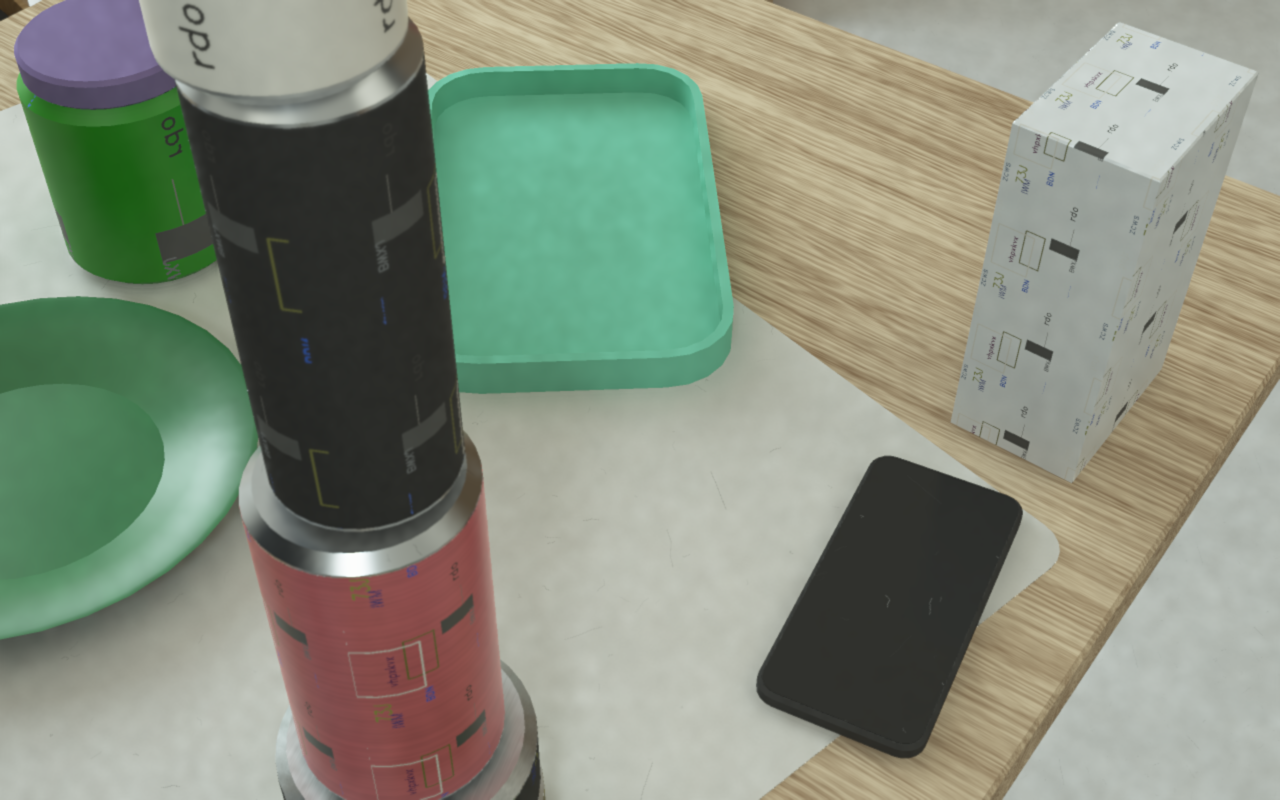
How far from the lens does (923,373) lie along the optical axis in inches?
29.05

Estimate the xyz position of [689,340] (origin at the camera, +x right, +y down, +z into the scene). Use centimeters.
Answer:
(2.3, -2.8, 74.7)

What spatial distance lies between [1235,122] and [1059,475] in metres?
0.17

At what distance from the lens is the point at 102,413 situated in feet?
2.32

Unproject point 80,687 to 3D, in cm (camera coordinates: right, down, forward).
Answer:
(-21.5, 11.1, 60.8)

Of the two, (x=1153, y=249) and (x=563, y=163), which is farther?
(x=563, y=163)

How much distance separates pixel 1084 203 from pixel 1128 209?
18 mm

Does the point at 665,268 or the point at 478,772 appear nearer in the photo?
the point at 478,772

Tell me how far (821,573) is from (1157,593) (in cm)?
108.0

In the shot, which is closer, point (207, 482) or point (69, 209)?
point (207, 482)

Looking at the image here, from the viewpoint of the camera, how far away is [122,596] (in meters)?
0.61

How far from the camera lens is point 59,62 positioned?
2.316 ft

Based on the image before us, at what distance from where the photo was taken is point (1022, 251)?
0.63 meters

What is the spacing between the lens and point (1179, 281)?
0.68 metres

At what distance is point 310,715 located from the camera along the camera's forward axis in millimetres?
464

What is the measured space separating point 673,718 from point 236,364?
26.1 cm

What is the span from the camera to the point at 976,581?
25.12 inches
